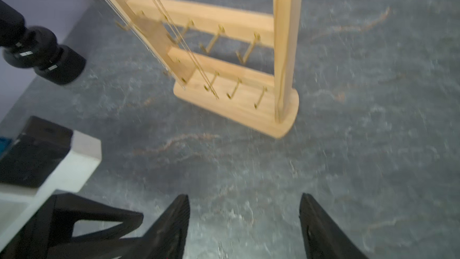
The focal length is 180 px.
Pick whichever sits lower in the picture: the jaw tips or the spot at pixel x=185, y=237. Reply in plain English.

In the picture, the spot at pixel x=185, y=237 appears lower than the jaw tips.

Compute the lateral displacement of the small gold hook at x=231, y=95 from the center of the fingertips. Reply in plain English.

Roughly 0.9 inches to the left for the small gold hook at x=231, y=95.

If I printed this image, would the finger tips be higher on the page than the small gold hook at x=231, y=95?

No.

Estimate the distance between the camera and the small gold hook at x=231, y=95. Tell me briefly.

Depth: 13.1 inches.

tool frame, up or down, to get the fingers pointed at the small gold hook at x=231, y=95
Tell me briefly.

Move down.

